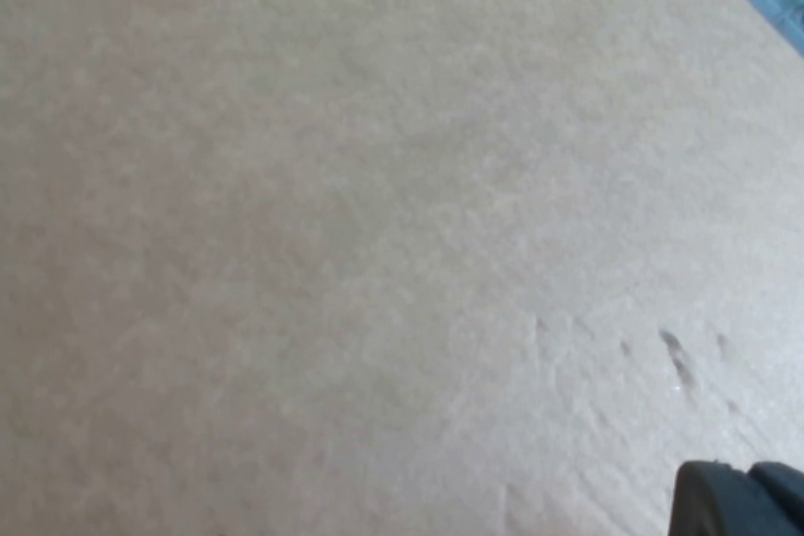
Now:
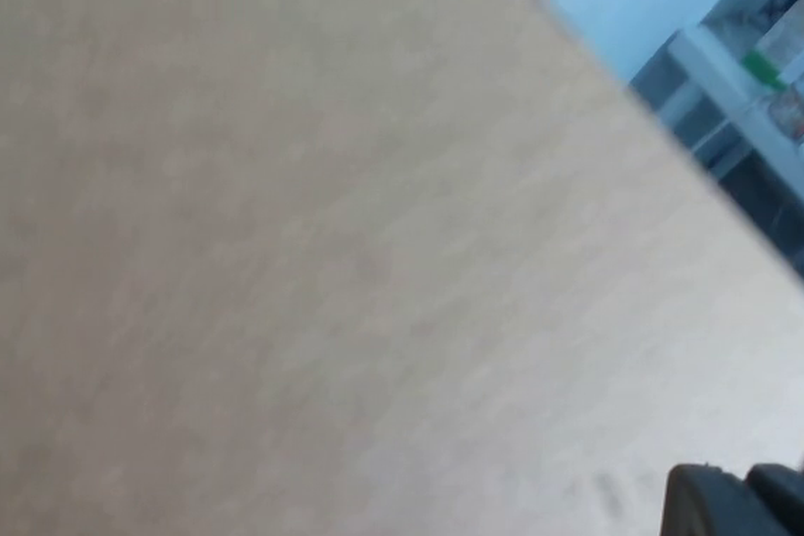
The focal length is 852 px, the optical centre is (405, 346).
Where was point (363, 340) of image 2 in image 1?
[523, 217]
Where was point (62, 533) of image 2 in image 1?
[213, 465]
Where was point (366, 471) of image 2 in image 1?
[551, 377]
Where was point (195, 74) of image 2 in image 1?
out of view
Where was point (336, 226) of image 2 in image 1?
[471, 78]
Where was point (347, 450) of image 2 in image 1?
[527, 352]
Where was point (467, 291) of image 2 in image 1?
[624, 159]
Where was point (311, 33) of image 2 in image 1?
out of view
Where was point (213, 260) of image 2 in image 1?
[341, 115]
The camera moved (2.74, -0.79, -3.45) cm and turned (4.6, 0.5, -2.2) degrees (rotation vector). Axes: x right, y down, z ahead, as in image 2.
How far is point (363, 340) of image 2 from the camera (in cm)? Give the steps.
In image 1: (523, 217)
Lens distortion: small
Without the rotation = (523, 217) rotated by (-4.6, -0.5, 2.2) degrees = (518, 291)
Shift in x = 518 − 363 = 155 px
Pixels from centre = 518 − 405 = 113 px
Depth = (focal length × move right − pixels from centre × move ahead) / shift = (852 × 2.74 − 113 × (-3.45)) / 155 = (2334.48 − (-389.85)) / 155 = 2724.33 / 155 = 17.6 cm
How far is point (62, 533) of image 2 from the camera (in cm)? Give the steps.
In image 1: (213, 465)
Lens distortion: small
Without the rotation = (213, 465) rotated by (-4.6, -0.5, 2.2) degrees = (197, 528)
Shift in x = 197 − 62 = 135 px
Pixels from centre = 197 − 405 = -208 px
Depth = (focal length × move right − pixels from centre × move ahead) / shift = (852 × 2.74 − (-208) × (-3.45)) / 135 = (2334.48 − 717.6) / 135 = 1616.88 / 135 = 12.0 cm
